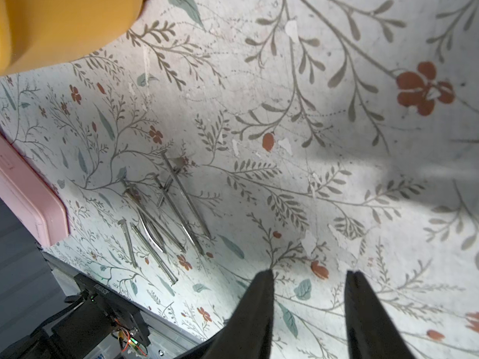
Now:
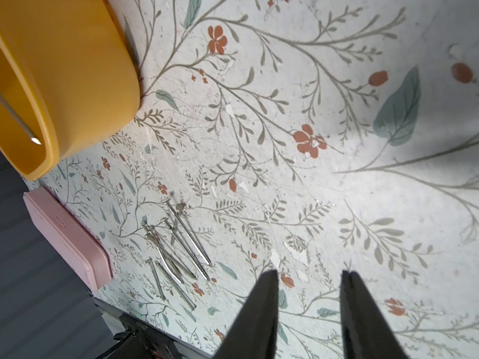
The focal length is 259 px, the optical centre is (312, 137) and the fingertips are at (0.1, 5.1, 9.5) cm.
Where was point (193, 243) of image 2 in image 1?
[189, 209]
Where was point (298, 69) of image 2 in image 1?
out of view
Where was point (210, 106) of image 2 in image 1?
[259, 22]
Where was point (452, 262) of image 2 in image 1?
out of view
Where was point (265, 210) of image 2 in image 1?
[312, 181]
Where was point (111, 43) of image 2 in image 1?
out of view
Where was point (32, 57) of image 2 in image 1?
out of view
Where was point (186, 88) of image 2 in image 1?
out of view
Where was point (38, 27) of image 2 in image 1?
out of view
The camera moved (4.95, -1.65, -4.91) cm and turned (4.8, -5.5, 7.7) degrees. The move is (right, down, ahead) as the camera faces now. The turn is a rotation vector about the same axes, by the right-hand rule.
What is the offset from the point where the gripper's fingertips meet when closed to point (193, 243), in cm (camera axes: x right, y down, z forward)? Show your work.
In image 1: (189, 209)
Lens distortion: small
With the camera's turn undone = (189, 209) rotated by (-4.8, 5.5, -7.7) degrees = (227, 244)
Shift in x = 227 − 193 = 34 px
Pixels from centre = 227 − 312 = -85 px
Depth = (focal length × move right − pixels from centre × move ahead) ÷ shift = (259 × 4.95 − (-85) × (-4.91)) ÷ 34 = (1282.05 − 417.35) ÷ 34 = 864.7 ÷ 34 = 25.4 cm
Right of the camera ≈ -11.7 cm
Down from the camera ≈ 9.7 cm
Offset = (right, down, depth) − fingertips = (-11.7, 9.7, 25.4) − (0.1, 5.1, 9.5) = (-11.8, 4.6, 15.9) cm
Between the fingers? no
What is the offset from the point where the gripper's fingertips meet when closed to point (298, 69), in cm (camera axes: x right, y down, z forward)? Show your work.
In image 1: out of view, so can't triangulate
Depth by eye ≈ 12.8 cm
Right of the camera ≈ -0.7 cm
Down from the camera ≈ -3.1 cm
Offset = (right, down, depth) − fingertips = (-0.7, -3.1, 12.8) − (0.1, 5.1, 9.5) = (-0.8, -8.2, 3.3) cm
Between the fingers? no
